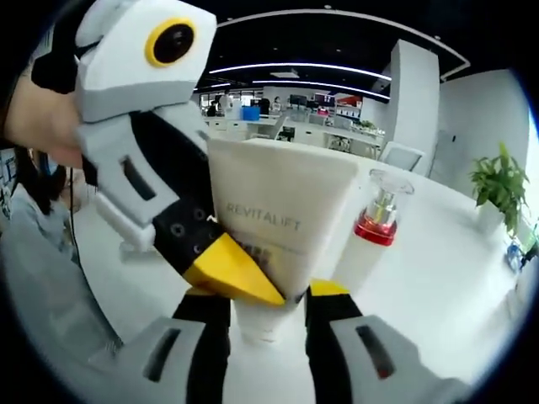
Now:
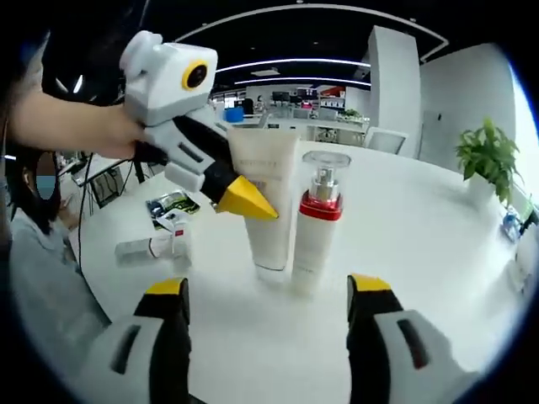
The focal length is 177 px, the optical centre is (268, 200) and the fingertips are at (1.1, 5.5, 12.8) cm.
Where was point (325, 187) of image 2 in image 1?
[385, 210]
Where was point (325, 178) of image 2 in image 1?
[387, 202]
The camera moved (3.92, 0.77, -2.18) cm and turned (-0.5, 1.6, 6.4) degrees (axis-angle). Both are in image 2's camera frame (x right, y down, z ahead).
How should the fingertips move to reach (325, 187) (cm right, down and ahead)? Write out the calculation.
Match in image 1: (385, 210)
Lens distortion: too large to triangulate
Estimated depth ≈ 13.8 cm
Right of the camera ≈ 4.6 cm
Down from the camera ≈ -1.1 cm
From the fingertips = (right, down, depth) - fingertips = (4.6, -1.1, 13.8) - (1.1, 5.5, 12.8) = (3.5, -6.6, 1.0) cm
Between the fingers? no
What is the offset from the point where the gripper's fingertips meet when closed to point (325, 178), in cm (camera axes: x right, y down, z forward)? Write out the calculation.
Match in image 1: (387, 202)
Lens distortion: too large to triangulate
Estimated depth ≈ 13.5 cm
Right of the camera ≈ 4.5 cm
Down from the camera ≈ -1.7 cm
From the fingertips = (right, down, depth) - fingertips = (4.5, -1.7, 13.5) - (1.1, 5.5, 12.8) = (3.4, -7.2, 0.7) cm
Between the fingers? no
